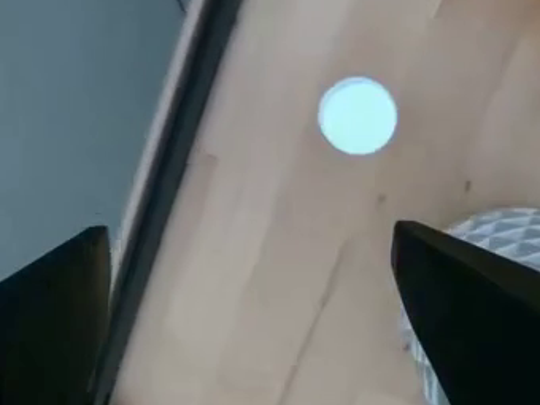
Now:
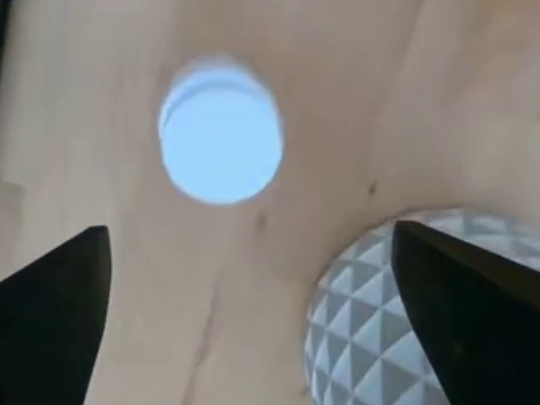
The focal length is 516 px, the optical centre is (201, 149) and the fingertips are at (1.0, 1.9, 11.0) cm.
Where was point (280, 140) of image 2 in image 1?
[399, 138]
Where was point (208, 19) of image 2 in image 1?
[356, 52]
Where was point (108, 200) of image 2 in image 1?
[274, 173]
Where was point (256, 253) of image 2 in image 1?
[377, 222]
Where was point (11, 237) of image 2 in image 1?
[204, 193]
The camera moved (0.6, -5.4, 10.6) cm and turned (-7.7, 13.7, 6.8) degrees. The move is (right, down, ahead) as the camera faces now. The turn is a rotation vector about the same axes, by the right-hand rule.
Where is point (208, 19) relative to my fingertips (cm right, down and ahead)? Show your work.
Same point in image 1: (356, 52)
Lens distortion: small
With the camera's turn undone = (356, 52) rotated by (7.7, -13.7, -6.8) degrees = (215, -27)
Shift in y = -27 - 19 = -46 px
Pixels from centre = -27 - 149 = -176 px
Depth = (focal length * move down - pixels from centre * move ahead) / shift = (516 * (-5.4) - (-176) * 10.6) / (-46) = (-2786.4 - (-1865.6)) / (-46) = -920.8 / (-46) = 20.0 cm
Right of the camera = (x - centre x) * depth / focal length = (208 - 201) * 20.0 / 516 = 0.3 cm
Down from the camera = (y - centre y) * depth / focal length = (19 - 149) * 20.0 / 516 = -5.0 cm
Offset = (right, down, depth) - fingertips = (0.3, -5.0, 20.0) - (1.0, 1.9, 11.0) = (-0.7, -6.9, 9.0) cm
Would the fingertips close on that exact spot? no
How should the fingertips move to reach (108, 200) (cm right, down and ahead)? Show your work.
Same point in image 1: (274, 173)
Lens distortion: small
With the camera's turn undone = (274, 173) rotated by (7.7, -13.7, -6.8) degrees = (148, 102)
Shift in y = 102 - 200 = -98 px
Pixels from centre = 102 - 149 = -47 px
Depth = (focal length * move down - pixels from centre * move ahead) / shift = (516 * (-5.4) - (-47) * 10.6) / (-98) = (-2786.4 - (-498.2)) / (-98) = -2288.2 / (-98) = 23.3 cm
Right of the camera = (x - centre x) * depth / focal length = (108 - 201) * 23.3 / 516 = -4.2 cm
Down from the camera = (y - centre y) * depth / focal length = (200 - 149) * 23.3 / 516 = 2.3 cm
Offset = (right, down, depth) - fingertips = (-4.2, 2.3, 23.3) - (1.0, 1.9, 11.0) = (-5.2, 0.4, 12.3) cm
Would the fingertips close on that exact spot? no
